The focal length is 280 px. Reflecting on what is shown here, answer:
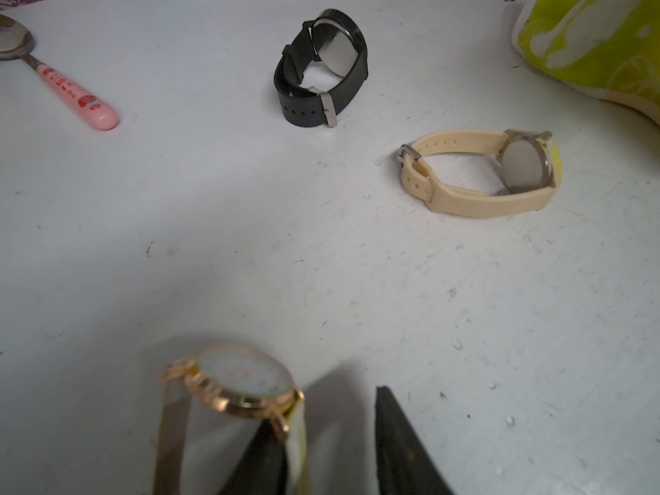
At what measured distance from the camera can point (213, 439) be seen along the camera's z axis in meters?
0.102

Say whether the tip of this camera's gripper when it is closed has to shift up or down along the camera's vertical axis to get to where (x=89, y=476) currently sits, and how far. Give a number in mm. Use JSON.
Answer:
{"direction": "down", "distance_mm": 25}

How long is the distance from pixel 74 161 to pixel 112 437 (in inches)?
5.81

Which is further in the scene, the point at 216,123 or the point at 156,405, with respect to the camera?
the point at 216,123

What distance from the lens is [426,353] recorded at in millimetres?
115

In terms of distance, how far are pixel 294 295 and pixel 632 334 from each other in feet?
0.477

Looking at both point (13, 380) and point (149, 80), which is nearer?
point (13, 380)

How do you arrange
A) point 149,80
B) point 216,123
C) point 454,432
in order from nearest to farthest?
point 454,432, point 216,123, point 149,80

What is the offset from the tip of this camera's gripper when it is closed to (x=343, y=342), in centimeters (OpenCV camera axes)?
(0.5, -1.2, 2.1)

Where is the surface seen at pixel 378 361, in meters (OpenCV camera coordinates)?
(0.020, 0.043, 0.114)

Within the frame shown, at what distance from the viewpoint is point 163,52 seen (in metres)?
0.219

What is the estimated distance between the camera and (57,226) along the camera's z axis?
0.144 m

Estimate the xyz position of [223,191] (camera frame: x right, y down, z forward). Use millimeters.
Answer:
(-59, -29, 154)

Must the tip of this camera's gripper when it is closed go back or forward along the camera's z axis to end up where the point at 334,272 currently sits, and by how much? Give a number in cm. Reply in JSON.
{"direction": "forward", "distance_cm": 3.5}

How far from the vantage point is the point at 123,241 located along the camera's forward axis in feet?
0.459

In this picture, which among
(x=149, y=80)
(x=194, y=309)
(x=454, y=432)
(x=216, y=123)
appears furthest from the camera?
(x=149, y=80)

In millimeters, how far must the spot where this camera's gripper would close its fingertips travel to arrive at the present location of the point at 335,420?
14

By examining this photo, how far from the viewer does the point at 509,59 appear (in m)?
0.212

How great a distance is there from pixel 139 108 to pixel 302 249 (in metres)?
0.154

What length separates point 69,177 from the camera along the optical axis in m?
0.159

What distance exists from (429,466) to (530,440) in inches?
2.54

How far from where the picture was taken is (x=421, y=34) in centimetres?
22.9

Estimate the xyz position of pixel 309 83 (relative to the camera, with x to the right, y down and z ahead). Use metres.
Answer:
(-0.014, -0.110, 0.197)

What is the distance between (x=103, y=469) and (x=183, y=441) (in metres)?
0.027

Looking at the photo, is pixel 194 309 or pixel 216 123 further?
pixel 216 123

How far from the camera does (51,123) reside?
180 millimetres

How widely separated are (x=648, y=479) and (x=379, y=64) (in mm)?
244
